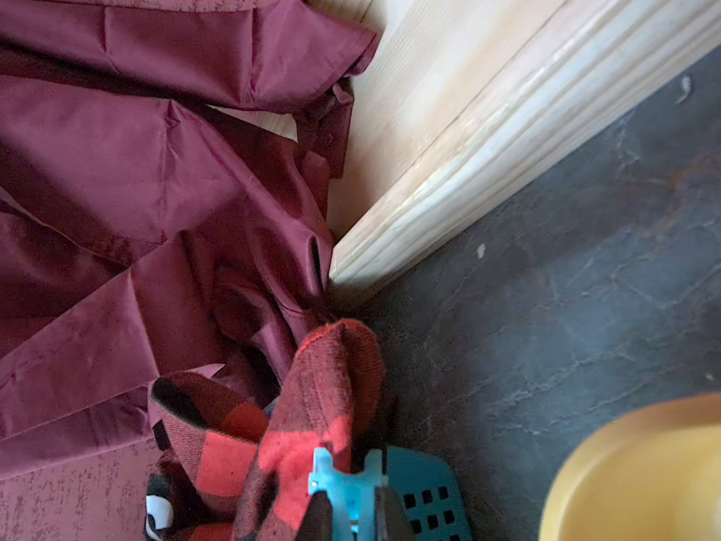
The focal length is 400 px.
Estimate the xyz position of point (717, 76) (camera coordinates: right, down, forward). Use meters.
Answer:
(0.123, -0.062, 0.142)

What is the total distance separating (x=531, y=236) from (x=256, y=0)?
34.5cm

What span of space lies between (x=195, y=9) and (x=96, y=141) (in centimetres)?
15.8

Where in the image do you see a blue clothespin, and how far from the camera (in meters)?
(328, 475), 0.100 meters

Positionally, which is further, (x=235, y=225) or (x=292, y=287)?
(x=235, y=225)

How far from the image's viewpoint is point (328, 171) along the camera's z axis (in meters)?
0.319

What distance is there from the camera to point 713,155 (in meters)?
0.141

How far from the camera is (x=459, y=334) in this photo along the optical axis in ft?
0.768

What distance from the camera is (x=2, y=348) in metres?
0.255

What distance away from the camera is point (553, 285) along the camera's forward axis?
0.187 metres

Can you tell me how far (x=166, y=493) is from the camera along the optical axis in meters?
0.190

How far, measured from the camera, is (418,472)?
0.201 metres

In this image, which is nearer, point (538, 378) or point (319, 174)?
point (538, 378)

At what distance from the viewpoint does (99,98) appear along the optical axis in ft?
1.049

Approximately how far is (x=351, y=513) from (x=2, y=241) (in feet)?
1.147

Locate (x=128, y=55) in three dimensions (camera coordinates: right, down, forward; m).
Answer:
(-0.200, -0.172, 0.342)

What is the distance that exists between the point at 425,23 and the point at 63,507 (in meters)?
0.837

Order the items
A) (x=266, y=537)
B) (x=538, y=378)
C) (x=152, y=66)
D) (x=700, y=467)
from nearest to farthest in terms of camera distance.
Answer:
(x=700, y=467) < (x=266, y=537) < (x=538, y=378) < (x=152, y=66)
